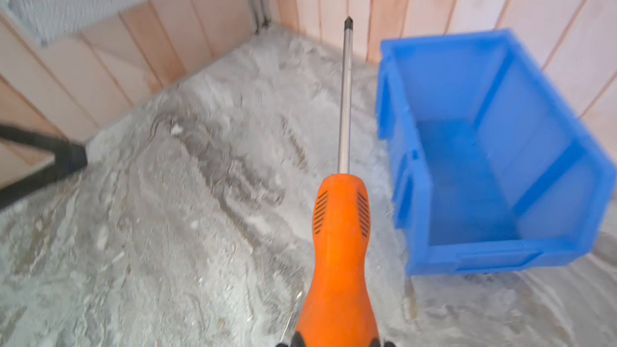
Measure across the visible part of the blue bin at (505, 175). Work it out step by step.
Real span ~ 25.0 cm
Edge pixels: (487, 32), (508, 270)
Span in pixels = sqrt((508 - 487)**2 + (270 - 32)**2) = 239 px
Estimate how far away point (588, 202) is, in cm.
22.0
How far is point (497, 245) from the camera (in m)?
0.242
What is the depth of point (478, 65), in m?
0.331
